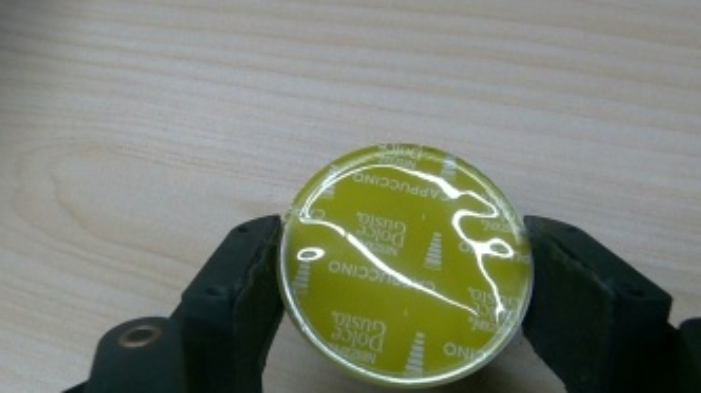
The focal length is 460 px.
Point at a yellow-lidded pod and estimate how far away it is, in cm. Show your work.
Location: (406, 254)
Endpoints: (315, 176), (493, 354)
Size in the image = √((493 − 315)² + (354 − 176)²) = 252 px
Actual size ≈ 4.5 cm
Distance = focal length × actual size / size in the image = 460 × 4.5 / 252 = 8.2 cm
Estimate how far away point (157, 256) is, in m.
0.139
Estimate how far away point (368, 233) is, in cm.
8.3
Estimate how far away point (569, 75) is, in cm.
15.1
